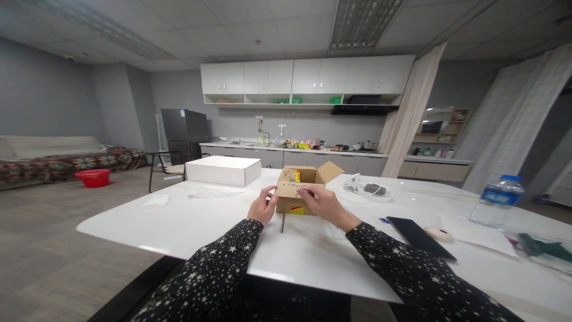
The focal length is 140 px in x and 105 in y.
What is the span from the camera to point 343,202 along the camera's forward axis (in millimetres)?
607

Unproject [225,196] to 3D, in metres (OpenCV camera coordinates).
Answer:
(-0.258, 0.190, 0.601)

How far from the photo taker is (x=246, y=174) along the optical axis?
2.357 ft

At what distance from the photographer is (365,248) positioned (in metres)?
0.267

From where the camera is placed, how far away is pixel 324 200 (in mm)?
302

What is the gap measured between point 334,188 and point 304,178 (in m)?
0.212

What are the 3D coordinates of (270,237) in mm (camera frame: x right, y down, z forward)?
(-40, 264, 375)

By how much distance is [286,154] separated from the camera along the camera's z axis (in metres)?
2.415

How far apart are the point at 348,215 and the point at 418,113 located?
230.3 cm

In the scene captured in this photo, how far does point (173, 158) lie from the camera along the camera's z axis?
9.196 feet

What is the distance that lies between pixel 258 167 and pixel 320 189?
62.7 cm

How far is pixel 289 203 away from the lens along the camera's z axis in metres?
0.481

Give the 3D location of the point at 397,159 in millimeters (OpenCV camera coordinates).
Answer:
(1620, -68, 2040)

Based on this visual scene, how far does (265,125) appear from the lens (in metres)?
2.870

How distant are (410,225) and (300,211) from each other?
35.6cm

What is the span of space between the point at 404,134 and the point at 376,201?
1.995 metres

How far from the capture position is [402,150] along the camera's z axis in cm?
199.5
